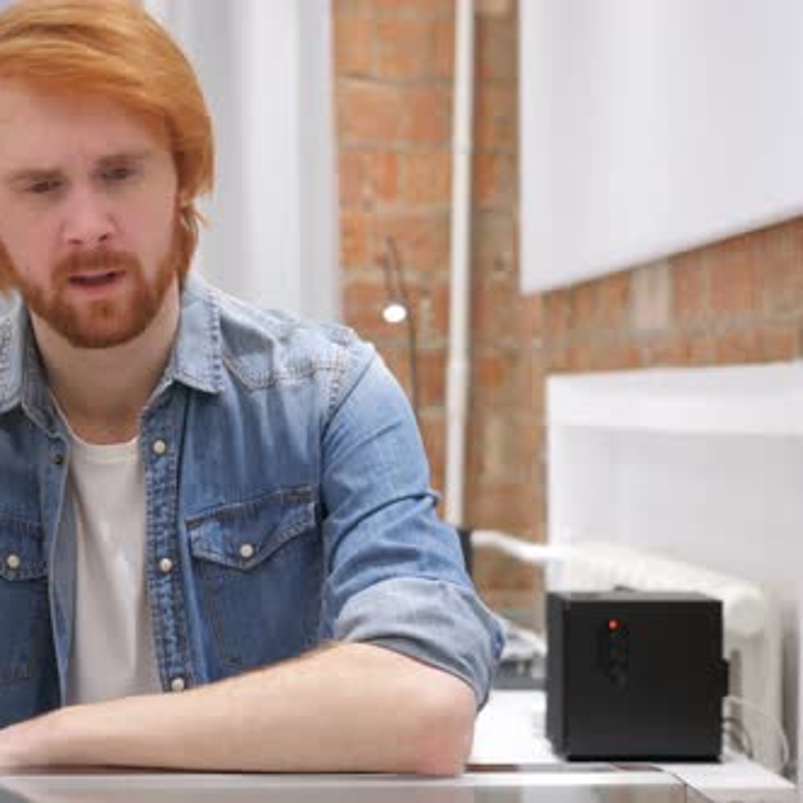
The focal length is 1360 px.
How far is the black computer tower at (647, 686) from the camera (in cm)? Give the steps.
Endpoints: (545, 676), (727, 675)
True size: about 24.2 cm
Size in the image = sqrt((727 - 545)^2 + (676 - 675)^2) = 182 px
Distance from the camera = focal length * true size / size in the image = 1360 * 24.2 / 182 = 180.8 cm
